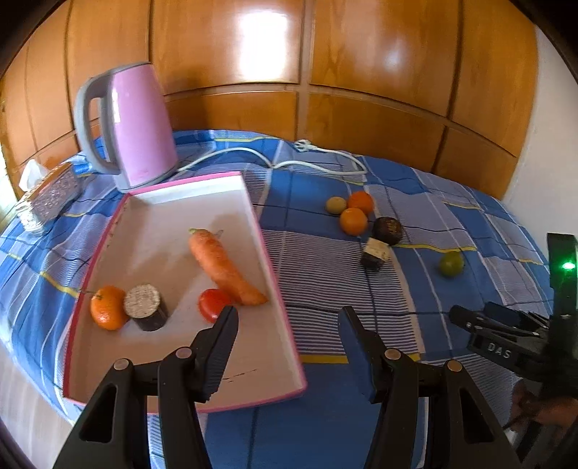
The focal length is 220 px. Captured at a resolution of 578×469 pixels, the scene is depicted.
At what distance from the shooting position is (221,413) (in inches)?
4.58

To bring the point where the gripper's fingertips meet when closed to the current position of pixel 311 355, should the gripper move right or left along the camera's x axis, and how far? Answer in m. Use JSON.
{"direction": "right", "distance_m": 0.019}

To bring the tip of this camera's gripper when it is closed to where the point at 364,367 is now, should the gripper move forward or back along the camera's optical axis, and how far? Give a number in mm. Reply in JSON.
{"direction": "back", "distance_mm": 58}

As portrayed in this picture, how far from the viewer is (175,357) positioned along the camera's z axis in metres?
0.068

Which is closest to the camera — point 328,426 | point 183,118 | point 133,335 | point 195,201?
point 328,426

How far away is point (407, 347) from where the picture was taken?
15.6cm

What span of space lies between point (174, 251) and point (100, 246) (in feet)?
0.310

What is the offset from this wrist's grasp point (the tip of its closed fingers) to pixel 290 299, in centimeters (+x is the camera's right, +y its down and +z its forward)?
(0.4, 0.8, 6.0)

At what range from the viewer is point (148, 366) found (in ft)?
0.217

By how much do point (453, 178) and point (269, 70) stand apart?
0.574m

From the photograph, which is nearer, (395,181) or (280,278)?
(280,278)

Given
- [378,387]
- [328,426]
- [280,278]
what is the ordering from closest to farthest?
[378,387]
[328,426]
[280,278]

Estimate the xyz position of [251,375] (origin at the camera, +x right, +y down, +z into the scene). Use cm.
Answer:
(-2.5, 8.8, 13.7)

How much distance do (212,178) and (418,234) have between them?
31.0cm

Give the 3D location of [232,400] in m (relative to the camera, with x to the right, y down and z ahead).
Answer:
(-0.037, 0.102, 0.122)

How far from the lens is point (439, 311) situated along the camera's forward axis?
184mm

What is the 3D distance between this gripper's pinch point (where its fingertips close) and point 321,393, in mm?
70

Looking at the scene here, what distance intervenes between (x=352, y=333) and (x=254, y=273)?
129 millimetres

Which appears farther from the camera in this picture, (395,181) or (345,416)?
(395,181)

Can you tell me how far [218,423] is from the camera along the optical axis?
0.364 ft

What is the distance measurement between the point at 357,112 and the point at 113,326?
0.564 m

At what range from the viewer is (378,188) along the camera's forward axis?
1.161 feet

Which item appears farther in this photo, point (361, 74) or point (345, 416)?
point (361, 74)

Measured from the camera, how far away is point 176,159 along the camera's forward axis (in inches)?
14.47

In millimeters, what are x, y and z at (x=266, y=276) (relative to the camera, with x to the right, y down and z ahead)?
(-17, 21, 187)

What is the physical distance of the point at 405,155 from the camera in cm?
47.5

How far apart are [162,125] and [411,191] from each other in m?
0.477
